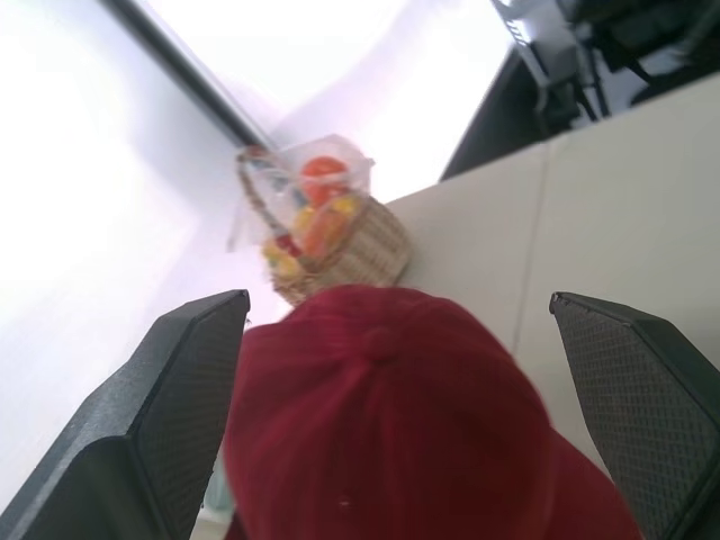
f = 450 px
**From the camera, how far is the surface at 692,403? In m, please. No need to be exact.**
0.06 m

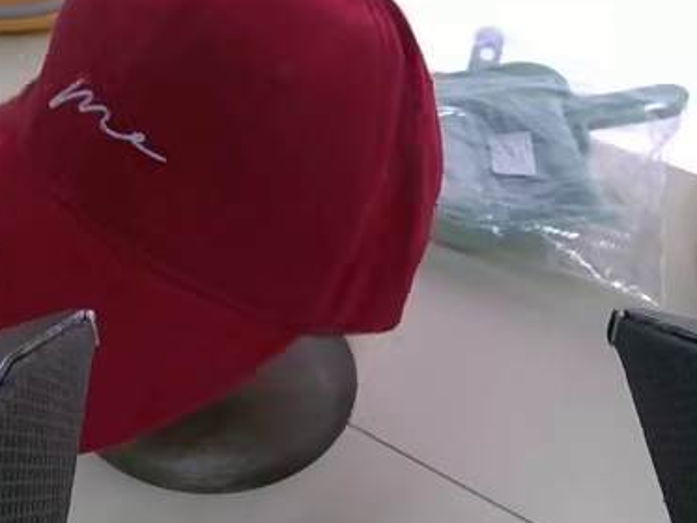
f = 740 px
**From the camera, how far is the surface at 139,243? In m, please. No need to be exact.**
0.24 m

